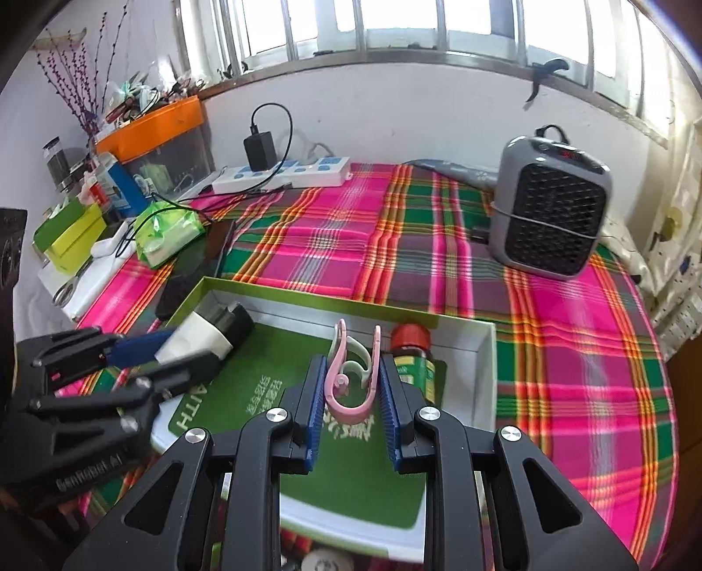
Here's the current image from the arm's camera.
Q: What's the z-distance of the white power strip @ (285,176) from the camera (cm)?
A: 39.1cm
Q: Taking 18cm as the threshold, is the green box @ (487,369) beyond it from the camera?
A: no
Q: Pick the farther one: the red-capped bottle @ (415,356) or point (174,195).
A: point (174,195)
